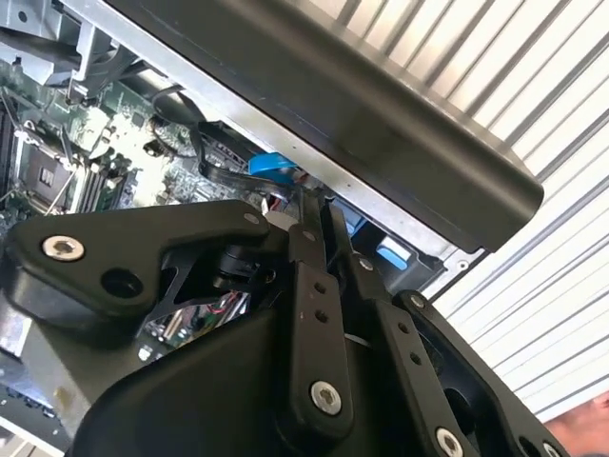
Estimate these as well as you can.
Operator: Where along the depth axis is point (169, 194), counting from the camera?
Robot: The camera is 37.2 cm from point (169, 194).
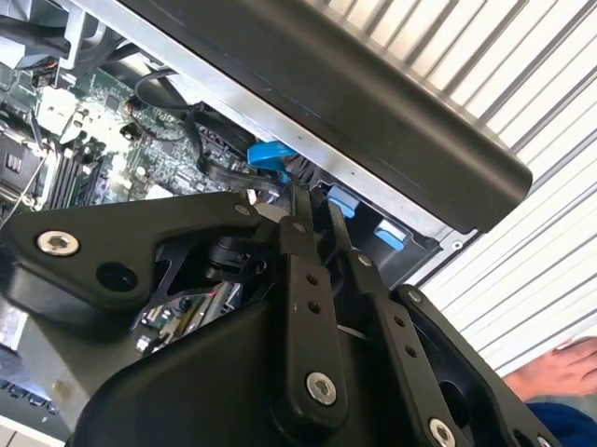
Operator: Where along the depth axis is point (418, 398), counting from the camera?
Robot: The camera is 7.1 cm from point (418, 398).
